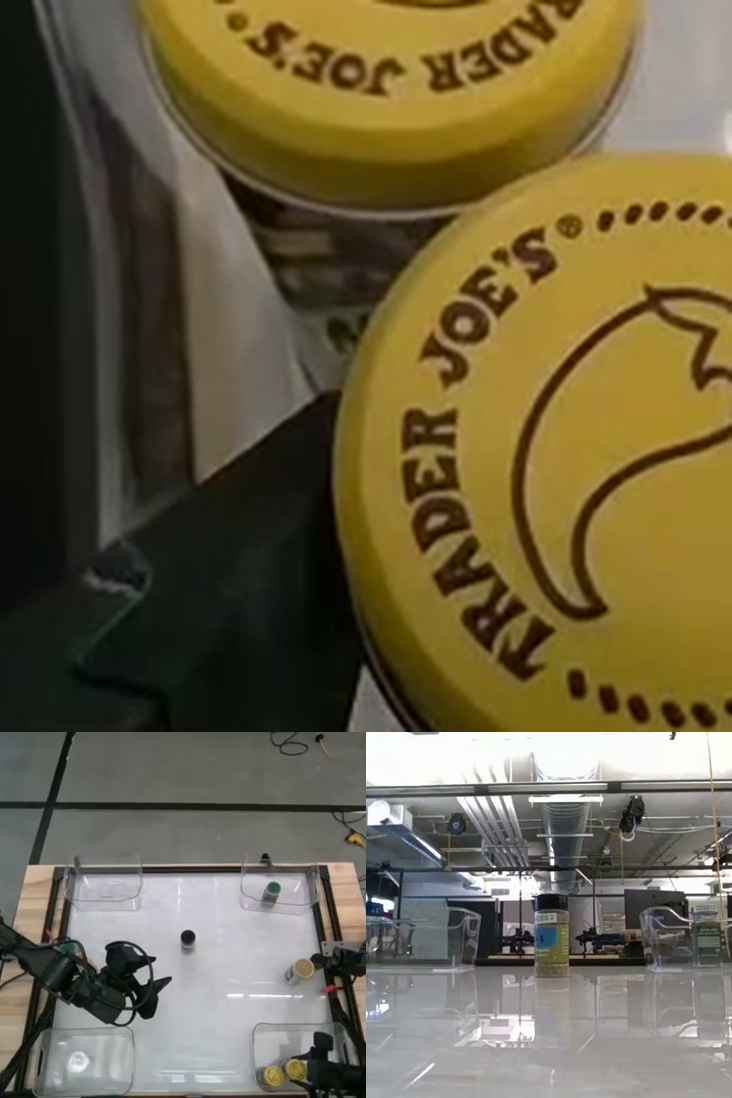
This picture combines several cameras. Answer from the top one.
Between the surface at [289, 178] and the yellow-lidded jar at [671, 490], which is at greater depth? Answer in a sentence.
Looking at the surface at [289, 178] and the yellow-lidded jar at [671, 490], the one further back is the surface at [289, 178].

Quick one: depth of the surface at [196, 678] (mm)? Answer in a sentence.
Relative to the camera, the surface at [196, 678] sits at a depth of 66 millimetres.

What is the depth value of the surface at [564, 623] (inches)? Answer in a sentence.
The z-distance from the camera to the surface at [564, 623] is 3.1 inches.

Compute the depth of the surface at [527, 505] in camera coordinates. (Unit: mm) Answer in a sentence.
Looking through the camera, the surface at [527, 505] is about 82 millimetres away.

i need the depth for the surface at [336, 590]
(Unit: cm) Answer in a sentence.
The surface at [336, 590] appears at a camera distance of 8.9 centimetres.

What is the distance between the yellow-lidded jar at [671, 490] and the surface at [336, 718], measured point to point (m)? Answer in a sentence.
Measured point to point, the yellow-lidded jar at [671, 490] and the surface at [336, 718] are 0.030 metres apart.

